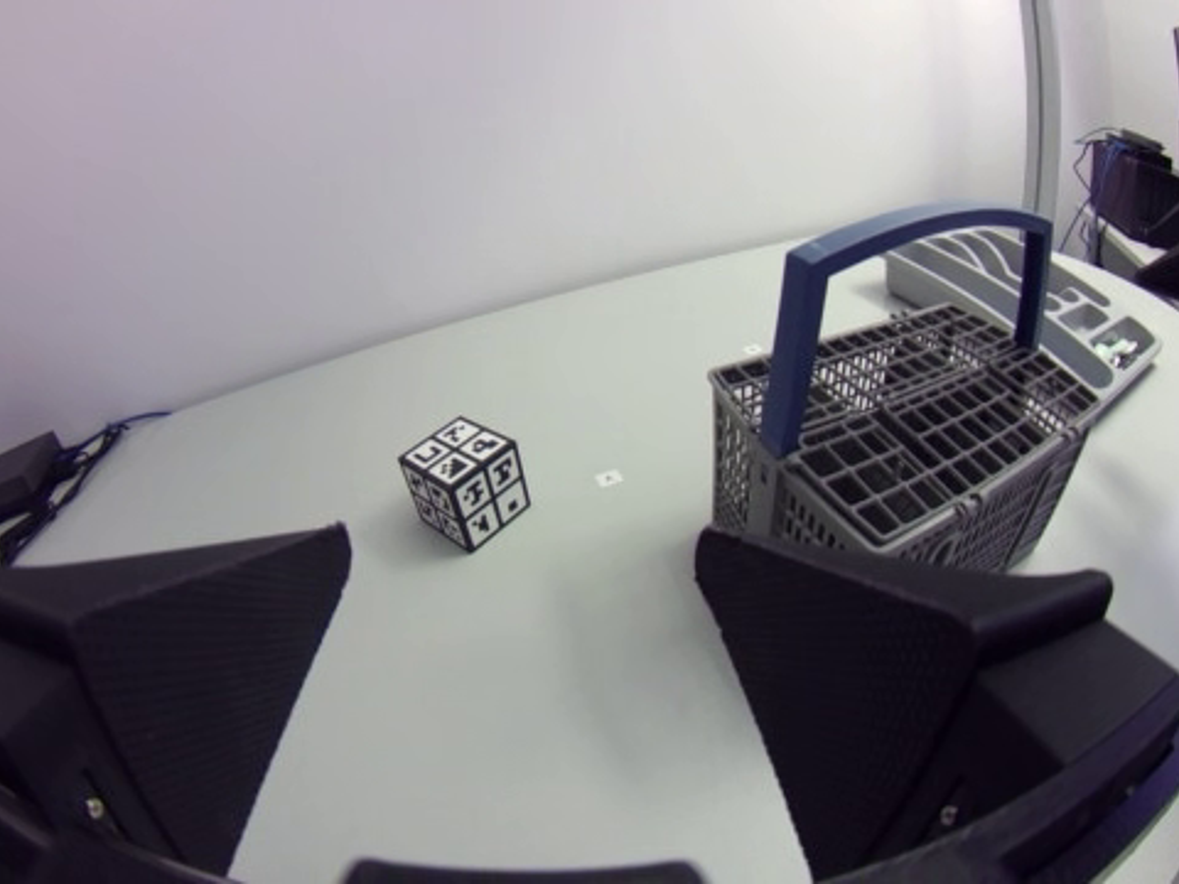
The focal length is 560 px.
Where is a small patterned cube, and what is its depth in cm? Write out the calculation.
Pixel: (460, 465)
Endpoints: (436, 432), (500, 528)
Size in pixels = √((500 − 436)² + (528 − 432)²) = 115 px
Real size ≈ 8.1 cm
Depth = focal length × real size ÷ size in pixels = 560 × 8.1 ÷ 115 = 39.4 cm
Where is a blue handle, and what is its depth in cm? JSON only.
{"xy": [885, 232], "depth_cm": 18.0}
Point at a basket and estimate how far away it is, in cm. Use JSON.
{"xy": [907, 462], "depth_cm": 20.2}
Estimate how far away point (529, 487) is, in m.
0.426
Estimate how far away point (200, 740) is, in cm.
5.3
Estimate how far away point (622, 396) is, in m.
0.507
